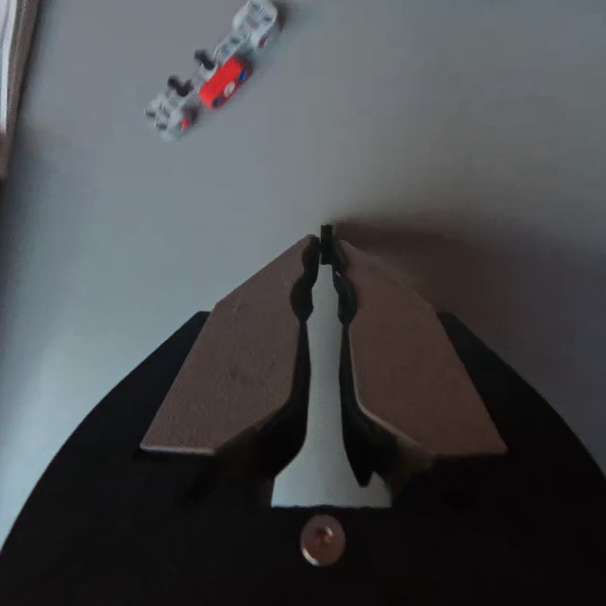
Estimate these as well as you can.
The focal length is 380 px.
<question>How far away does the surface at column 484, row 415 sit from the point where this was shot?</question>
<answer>Close to 7.0 centimeters.</answer>
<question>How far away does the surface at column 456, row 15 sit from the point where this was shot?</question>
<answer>Close to 14.3 centimeters.</answer>
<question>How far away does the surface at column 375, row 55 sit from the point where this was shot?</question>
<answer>Close to 15.1 centimeters.</answer>
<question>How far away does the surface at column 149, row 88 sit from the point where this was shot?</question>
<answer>Close to 17.5 centimeters.</answer>
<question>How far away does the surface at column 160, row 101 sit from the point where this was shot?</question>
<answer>Close to 16.5 centimeters.</answer>
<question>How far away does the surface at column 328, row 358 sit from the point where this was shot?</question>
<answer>Close to 15.6 centimeters.</answer>
